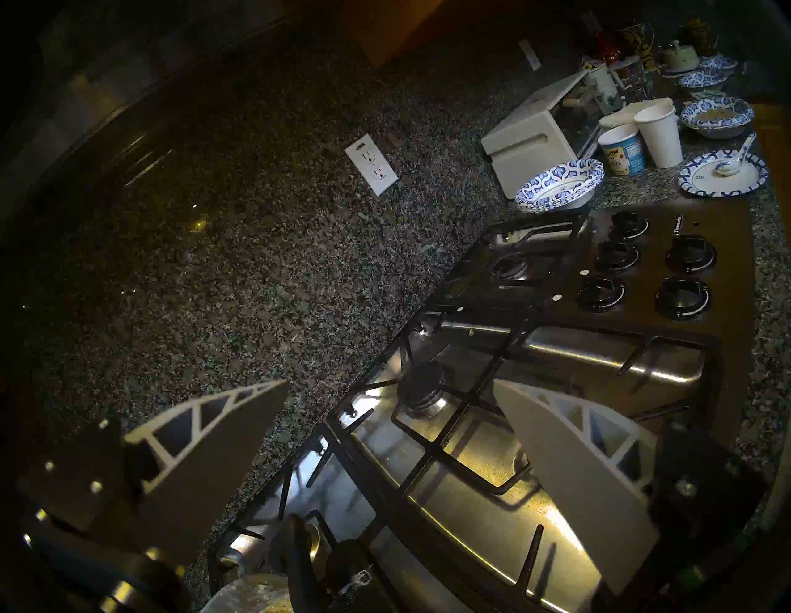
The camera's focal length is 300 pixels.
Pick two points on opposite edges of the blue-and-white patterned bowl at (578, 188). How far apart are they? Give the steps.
Real span ≈ 17.3 cm
Opposite edges: (515, 201), (603, 175)
Span in pixels = sqrt((603 - 515)^2 + (201 - 175)^2) = 92 px
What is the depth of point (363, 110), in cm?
58.8
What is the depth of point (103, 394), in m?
0.391
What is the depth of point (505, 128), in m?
0.678
